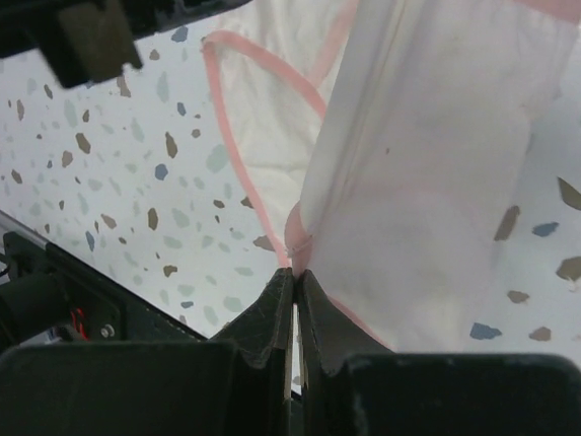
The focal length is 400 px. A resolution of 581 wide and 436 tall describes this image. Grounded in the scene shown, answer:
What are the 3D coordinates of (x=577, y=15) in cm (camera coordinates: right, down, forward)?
(12.3, -8.6, 16.8)

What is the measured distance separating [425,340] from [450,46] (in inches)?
6.35

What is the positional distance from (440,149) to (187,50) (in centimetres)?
18.1

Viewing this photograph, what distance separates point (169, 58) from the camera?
0.285 metres

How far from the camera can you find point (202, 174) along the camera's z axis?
0.300 m

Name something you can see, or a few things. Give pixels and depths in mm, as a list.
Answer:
- fabric (443,183): 211 mm

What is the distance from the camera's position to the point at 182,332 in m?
0.363

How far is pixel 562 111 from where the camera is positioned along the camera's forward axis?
0.589ft

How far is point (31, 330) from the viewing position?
394 millimetres

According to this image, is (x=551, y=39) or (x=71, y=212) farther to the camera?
(x=71, y=212)

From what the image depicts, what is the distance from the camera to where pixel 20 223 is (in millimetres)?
464

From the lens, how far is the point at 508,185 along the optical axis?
7.80 inches

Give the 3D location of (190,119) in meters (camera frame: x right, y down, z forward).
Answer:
(-0.072, -0.071, 0.291)

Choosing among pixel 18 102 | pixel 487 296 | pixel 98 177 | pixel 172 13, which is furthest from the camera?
pixel 18 102

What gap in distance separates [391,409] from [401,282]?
0.205m

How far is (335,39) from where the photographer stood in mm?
222

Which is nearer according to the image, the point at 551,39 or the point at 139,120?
the point at 551,39

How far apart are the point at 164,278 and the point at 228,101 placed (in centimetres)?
17.4
